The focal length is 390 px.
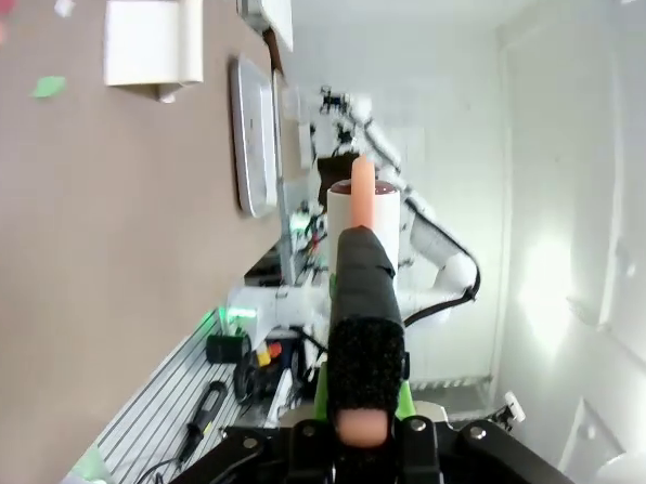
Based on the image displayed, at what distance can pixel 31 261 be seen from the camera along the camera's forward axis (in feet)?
0.829

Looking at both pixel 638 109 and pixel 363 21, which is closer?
pixel 638 109

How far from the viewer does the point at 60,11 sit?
25.9cm

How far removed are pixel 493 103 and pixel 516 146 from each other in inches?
24.33

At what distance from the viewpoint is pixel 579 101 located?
2.301 m

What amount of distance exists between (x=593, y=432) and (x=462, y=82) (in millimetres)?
3648

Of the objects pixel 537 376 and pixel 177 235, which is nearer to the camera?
pixel 177 235

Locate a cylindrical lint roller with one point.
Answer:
[387, 219]

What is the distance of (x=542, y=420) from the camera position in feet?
9.491

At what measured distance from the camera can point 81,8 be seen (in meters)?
0.289

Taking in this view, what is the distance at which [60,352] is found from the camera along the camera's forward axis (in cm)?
27.6

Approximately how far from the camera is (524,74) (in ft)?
10.616

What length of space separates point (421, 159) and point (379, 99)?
82.2cm

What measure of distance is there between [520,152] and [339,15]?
7.920 feet

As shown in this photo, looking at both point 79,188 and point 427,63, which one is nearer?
point 79,188

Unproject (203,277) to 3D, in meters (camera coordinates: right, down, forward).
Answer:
(-0.198, 0.058, 0.629)

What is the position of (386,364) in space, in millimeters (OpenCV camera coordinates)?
(15, 30, 92)

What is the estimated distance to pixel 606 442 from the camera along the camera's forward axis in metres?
1.862
